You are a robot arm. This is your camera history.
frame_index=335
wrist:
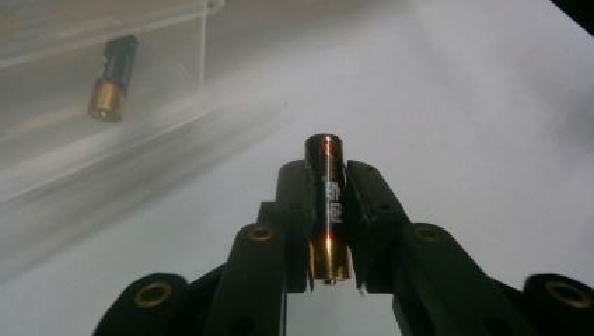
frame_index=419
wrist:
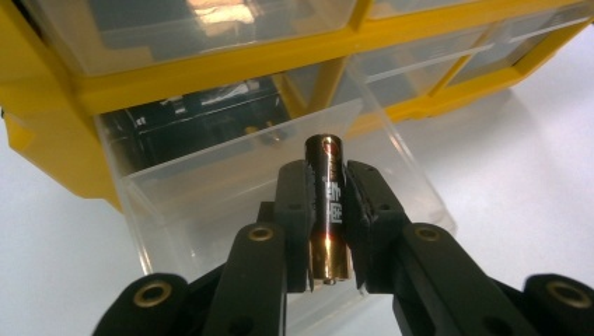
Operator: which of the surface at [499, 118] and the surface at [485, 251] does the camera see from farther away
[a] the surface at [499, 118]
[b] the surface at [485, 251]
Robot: a
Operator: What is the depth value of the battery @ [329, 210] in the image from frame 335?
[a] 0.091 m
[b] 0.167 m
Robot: a
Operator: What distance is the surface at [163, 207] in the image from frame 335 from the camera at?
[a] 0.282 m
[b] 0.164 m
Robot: b
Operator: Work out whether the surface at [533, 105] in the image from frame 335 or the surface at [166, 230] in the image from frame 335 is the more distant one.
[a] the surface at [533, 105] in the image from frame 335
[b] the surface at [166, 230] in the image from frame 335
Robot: a
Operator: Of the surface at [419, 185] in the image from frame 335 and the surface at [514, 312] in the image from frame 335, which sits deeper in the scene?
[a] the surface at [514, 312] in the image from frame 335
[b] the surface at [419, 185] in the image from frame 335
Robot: b
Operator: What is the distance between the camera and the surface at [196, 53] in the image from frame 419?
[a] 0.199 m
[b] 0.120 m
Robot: b
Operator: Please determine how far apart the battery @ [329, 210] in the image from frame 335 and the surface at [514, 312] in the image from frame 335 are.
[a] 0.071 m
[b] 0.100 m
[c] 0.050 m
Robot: c
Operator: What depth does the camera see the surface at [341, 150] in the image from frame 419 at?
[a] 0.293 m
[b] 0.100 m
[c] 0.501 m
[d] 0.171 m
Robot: b
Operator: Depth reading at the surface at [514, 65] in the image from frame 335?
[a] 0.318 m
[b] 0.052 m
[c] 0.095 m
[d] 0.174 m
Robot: a
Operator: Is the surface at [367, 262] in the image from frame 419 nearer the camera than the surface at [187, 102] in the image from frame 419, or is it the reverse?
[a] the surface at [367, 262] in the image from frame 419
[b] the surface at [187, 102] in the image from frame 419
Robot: a
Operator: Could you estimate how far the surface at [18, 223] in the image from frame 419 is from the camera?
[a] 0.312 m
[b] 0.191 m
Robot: b
